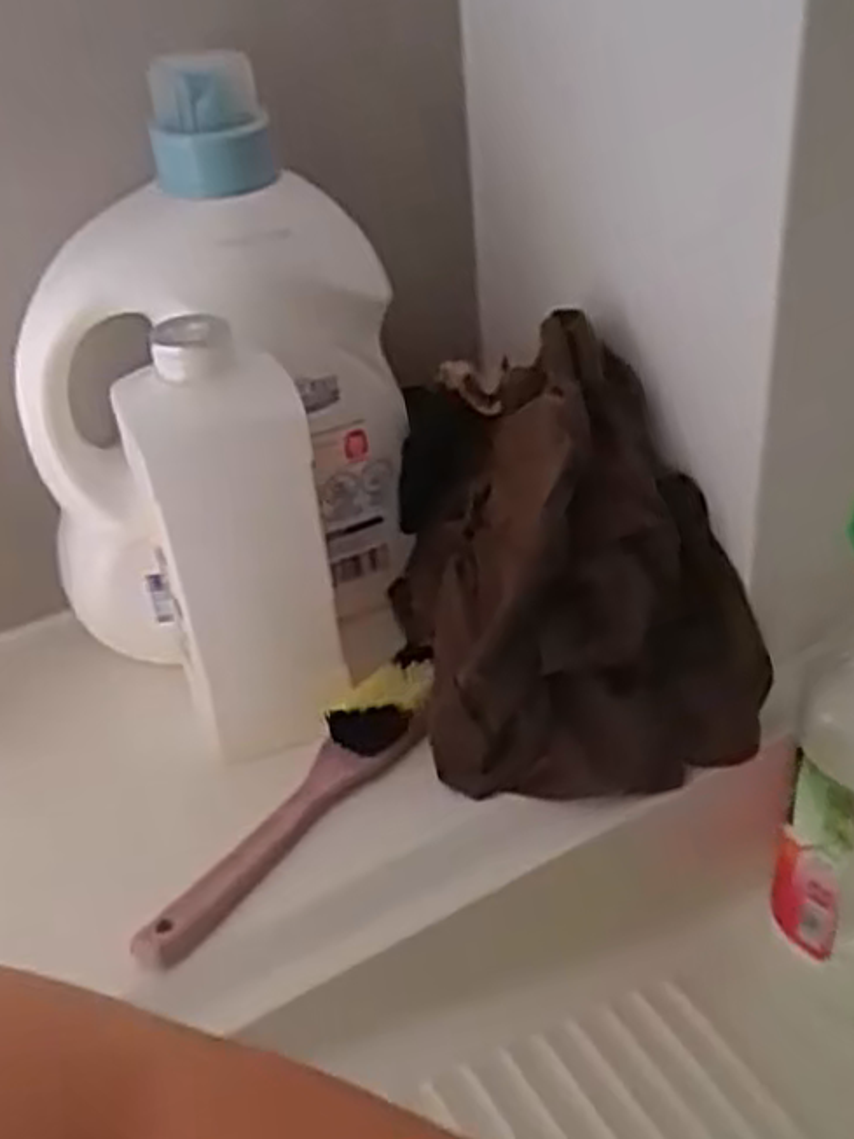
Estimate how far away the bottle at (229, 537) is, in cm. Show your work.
Endpoints: (181, 317), (302, 742)
True size ≈ 22.0 cm
Apparent size = sqrt((302 - 181)^2 + (742 - 317)^2) = 442 px
Focal length ≈ 1190 px
Depth = focal length * true size / apparent size = 1190 * 22.0 / 442 = 59.2 cm
